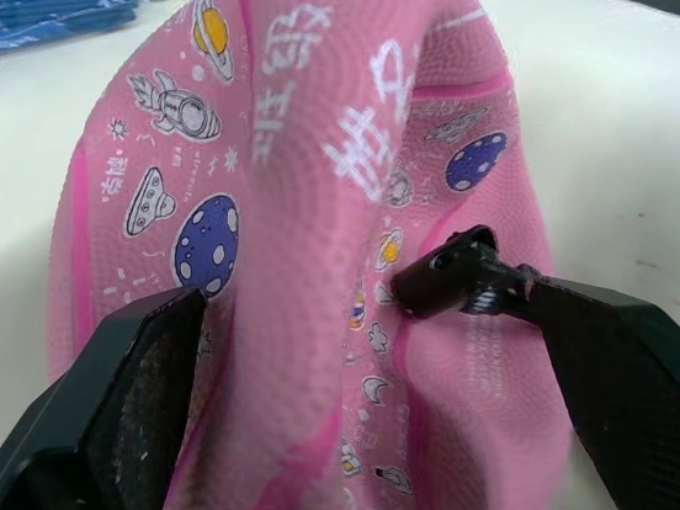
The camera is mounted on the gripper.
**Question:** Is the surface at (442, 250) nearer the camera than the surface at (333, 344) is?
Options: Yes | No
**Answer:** No

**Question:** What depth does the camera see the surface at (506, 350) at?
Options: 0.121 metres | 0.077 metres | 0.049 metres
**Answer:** 0.121 metres

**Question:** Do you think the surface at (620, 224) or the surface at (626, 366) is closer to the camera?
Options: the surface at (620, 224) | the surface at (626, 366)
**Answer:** the surface at (626, 366)

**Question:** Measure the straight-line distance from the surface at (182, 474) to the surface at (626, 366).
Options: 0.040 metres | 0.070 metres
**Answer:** 0.070 metres

